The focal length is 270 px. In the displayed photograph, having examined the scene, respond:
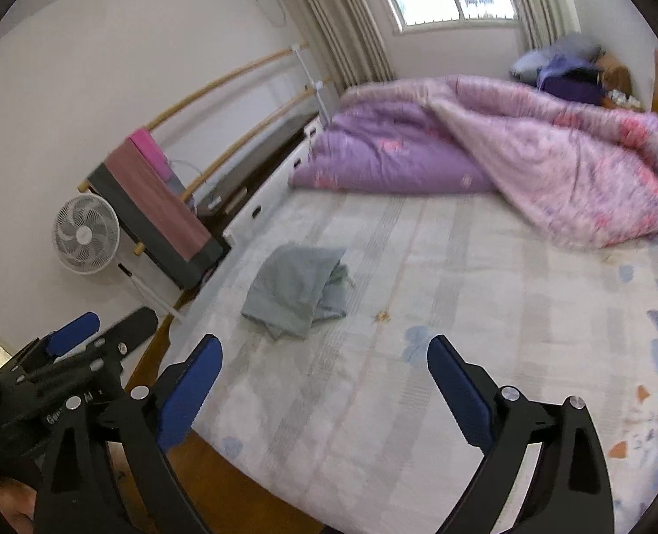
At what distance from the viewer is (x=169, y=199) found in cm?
131.1

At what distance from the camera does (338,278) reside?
70.1cm

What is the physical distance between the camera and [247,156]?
83.36 inches

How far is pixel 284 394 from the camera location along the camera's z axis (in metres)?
0.580

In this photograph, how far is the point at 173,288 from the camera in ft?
5.805

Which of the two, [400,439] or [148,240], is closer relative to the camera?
[400,439]

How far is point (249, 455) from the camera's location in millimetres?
500

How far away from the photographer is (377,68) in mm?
2459

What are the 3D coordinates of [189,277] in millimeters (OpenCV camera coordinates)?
(-867, 64, 1524)

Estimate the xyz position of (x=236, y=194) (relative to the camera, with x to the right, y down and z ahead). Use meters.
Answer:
(-0.643, -0.504, 1.766)

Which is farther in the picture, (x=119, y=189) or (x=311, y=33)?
(x=311, y=33)

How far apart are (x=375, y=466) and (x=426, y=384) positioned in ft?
0.655

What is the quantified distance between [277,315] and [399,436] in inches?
16.79

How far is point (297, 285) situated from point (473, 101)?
44.61 inches

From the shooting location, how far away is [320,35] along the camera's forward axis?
2.307m

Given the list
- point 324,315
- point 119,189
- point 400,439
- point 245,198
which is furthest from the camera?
point 245,198

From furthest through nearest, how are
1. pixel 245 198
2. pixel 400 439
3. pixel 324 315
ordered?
pixel 245 198 > pixel 324 315 > pixel 400 439

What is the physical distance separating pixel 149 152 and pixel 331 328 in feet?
4.540

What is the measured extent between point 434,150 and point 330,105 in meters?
2.786

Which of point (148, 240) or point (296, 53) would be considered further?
point (296, 53)

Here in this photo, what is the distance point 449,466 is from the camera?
0.371 meters

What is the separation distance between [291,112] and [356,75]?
1.015 meters

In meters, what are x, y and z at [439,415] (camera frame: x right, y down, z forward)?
(0.218, 0.292, 0.441)
